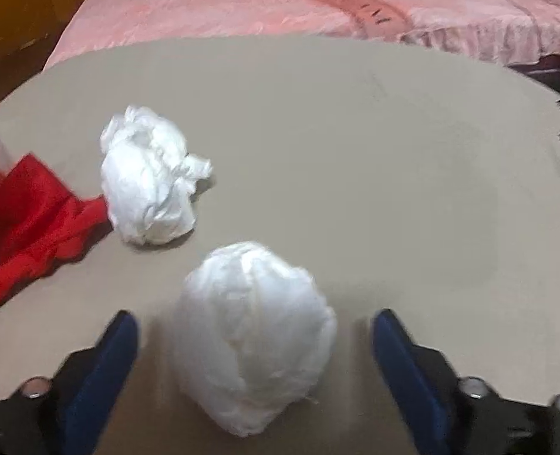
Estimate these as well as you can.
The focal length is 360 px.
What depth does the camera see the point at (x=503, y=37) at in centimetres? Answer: About 69.4cm.
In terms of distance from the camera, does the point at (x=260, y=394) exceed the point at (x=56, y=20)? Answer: No.
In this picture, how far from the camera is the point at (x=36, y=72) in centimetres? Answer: About 192.7cm.
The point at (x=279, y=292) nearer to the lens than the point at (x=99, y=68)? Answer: Yes.
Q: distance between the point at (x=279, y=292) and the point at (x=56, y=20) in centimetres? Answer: About 362.0cm.
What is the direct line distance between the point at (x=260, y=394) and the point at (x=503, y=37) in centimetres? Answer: About 99.1cm.
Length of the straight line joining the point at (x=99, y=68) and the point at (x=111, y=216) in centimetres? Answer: About 26.9cm.
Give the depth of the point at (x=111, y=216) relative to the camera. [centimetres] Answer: About 14.1cm.
